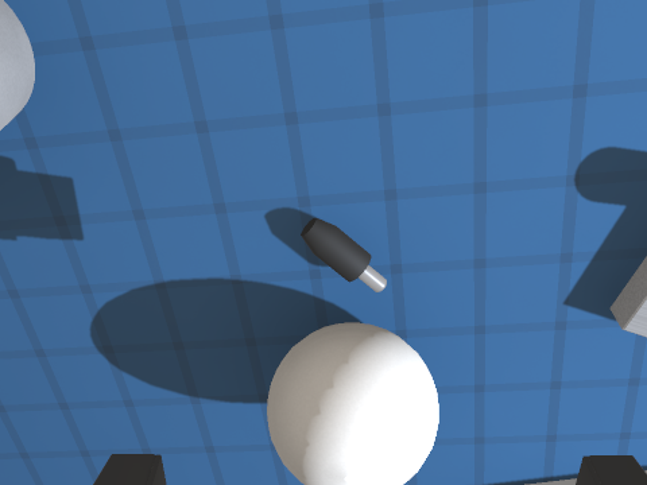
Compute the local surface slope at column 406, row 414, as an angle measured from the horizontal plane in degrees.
52
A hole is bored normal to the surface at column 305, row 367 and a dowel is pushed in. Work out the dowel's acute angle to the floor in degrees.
13
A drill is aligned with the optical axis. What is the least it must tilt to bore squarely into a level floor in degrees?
30
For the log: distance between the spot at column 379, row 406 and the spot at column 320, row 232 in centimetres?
5.6
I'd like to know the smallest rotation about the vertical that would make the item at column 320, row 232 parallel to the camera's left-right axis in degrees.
42
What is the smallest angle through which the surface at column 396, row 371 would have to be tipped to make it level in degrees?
76
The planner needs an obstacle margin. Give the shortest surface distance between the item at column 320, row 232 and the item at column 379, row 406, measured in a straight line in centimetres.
1.1
